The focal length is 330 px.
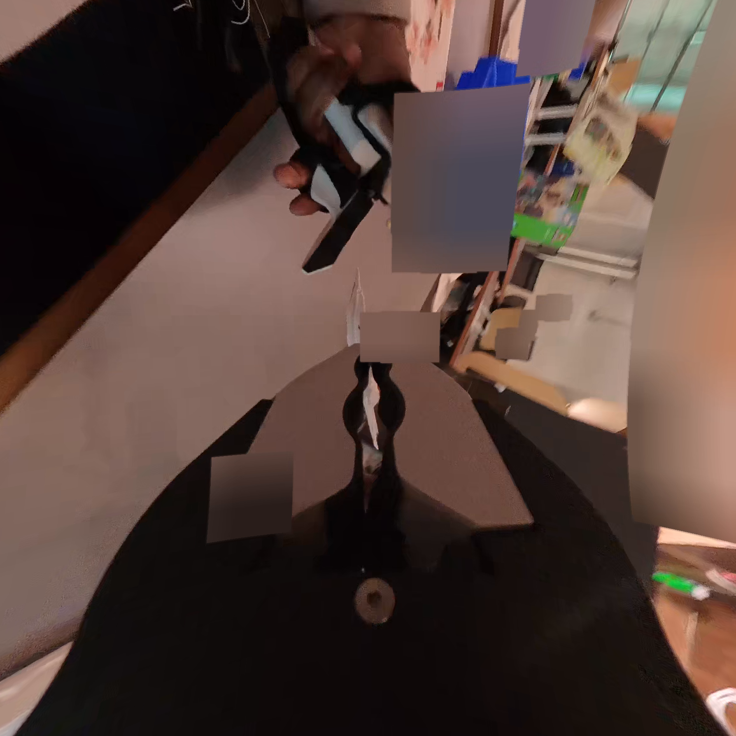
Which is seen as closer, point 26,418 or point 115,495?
point 26,418

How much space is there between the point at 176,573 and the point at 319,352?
15.34 inches

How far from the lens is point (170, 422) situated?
265 mm

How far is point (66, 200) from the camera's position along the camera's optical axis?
0.566 ft

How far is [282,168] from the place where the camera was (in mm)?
213

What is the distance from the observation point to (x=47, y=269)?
6.96 inches

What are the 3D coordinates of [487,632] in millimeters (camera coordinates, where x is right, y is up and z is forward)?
(17, -37, 45)

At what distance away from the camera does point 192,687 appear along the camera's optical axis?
0.041 metres

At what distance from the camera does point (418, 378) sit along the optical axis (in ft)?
0.338

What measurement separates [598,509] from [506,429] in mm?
675

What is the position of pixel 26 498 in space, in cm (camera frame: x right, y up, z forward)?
(-19.4, -7.5, 19.4)

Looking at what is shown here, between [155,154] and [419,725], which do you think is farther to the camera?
[155,154]

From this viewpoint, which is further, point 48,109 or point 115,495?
point 115,495

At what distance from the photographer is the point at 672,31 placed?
4518 millimetres

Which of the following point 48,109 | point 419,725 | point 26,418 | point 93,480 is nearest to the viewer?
point 419,725

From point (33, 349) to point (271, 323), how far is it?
0.176m

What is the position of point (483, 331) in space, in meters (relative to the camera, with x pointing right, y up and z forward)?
(0.843, 0.259, 2.365)

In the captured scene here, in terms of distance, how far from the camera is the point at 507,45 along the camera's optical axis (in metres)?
0.624

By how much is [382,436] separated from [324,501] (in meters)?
0.427

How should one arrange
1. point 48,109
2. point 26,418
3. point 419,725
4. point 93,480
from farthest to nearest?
1. point 93,480
2. point 26,418
3. point 48,109
4. point 419,725

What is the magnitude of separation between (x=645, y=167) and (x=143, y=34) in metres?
1.410

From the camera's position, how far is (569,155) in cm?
98.4

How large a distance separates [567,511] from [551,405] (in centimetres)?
66.6
